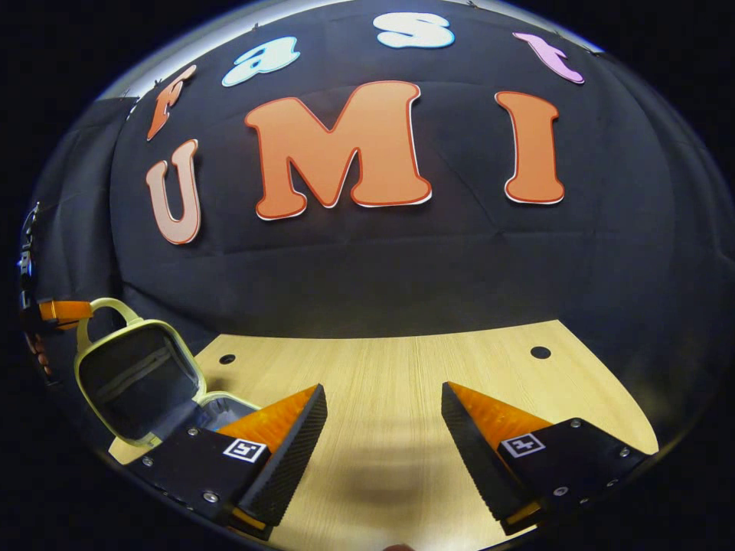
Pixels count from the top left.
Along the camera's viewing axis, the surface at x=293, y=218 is 18.9in out.
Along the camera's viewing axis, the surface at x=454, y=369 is 19.1in out.
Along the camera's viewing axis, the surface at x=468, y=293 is 21.0in out.
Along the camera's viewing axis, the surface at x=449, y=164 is 15.5in out.
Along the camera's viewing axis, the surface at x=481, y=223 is 17.5in out.
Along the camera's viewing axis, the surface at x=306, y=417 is 4.1in out.
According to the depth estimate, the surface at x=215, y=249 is 21.1in from the camera.
